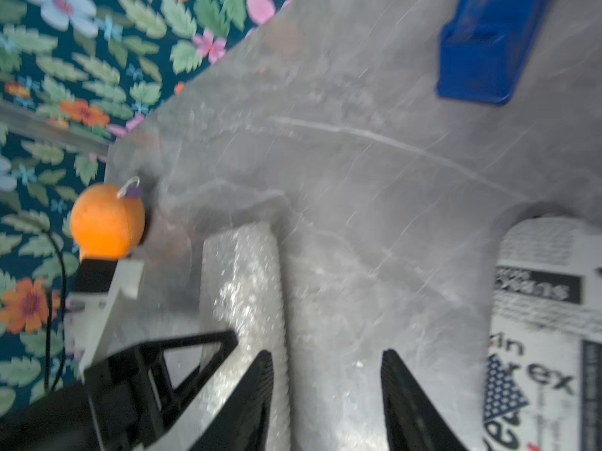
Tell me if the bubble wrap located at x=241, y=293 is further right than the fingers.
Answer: no
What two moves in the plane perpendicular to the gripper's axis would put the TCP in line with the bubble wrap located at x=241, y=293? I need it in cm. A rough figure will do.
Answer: left: 8 centimetres, down: 9 centimetres
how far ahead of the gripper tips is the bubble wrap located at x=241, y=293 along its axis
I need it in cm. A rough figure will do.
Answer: 13 centimetres
